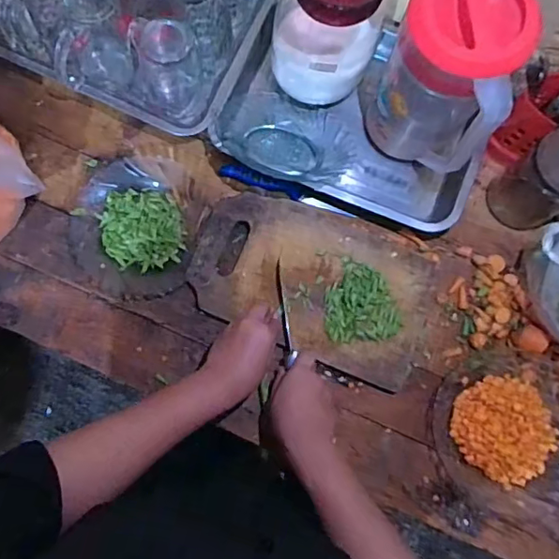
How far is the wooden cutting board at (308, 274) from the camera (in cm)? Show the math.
Edges: (198, 232), (426, 333)
True size: about 32.2 cm
Size in the image = sqrt((426 - 198)^2 + (333 - 232)^2) = 249 px
Focal length: about 530 px
Depth = focal length * true size / size in the image = 530 * 32.2 / 249 = 68.5 cm
